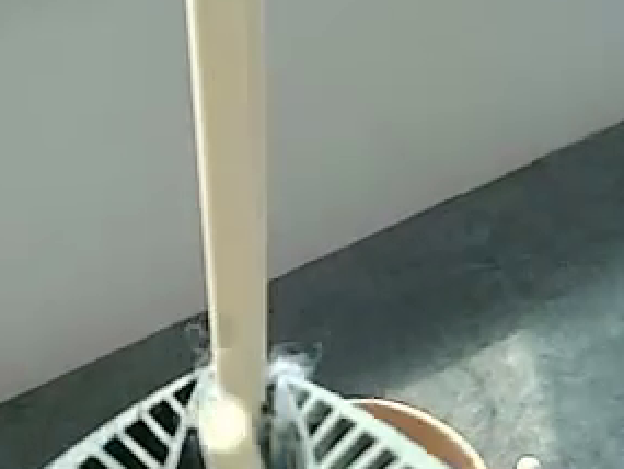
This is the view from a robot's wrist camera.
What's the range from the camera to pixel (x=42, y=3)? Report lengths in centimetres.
I'd say 38.9 centimetres.
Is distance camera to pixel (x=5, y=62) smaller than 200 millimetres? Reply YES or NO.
NO.
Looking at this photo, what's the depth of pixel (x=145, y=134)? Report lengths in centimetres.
Roughly 45.6 centimetres.
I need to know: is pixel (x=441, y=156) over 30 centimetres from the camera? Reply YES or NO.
YES.
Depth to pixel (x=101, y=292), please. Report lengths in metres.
Depth: 0.509 metres.
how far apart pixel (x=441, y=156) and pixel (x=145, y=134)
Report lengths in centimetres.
Roughly 17.8 centimetres.
